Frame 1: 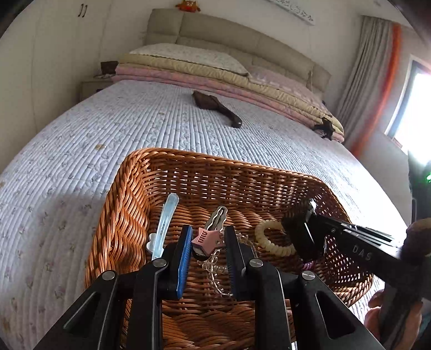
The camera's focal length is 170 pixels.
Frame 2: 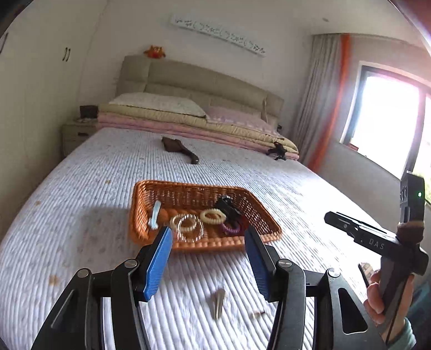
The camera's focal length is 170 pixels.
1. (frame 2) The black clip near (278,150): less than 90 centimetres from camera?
no
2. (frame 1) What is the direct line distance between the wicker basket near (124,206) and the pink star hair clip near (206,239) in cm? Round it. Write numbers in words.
seven centimetres
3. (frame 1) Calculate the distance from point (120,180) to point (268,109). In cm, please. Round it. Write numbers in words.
one hundred two centimetres
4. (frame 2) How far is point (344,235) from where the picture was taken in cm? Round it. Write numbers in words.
fifty centimetres
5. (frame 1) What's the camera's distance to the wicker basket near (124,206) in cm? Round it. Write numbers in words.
twelve centimetres
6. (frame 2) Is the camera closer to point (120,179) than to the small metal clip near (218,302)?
no
